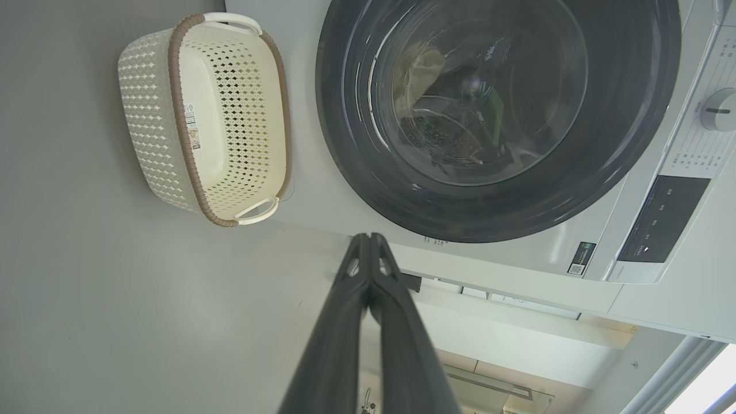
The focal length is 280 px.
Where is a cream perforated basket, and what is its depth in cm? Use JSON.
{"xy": [200, 71], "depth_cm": 48.7}
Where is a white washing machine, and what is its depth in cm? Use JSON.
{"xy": [514, 125], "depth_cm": 44.3}
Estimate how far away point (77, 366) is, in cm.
36.2
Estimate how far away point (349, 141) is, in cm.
47.6
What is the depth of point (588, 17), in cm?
34.6
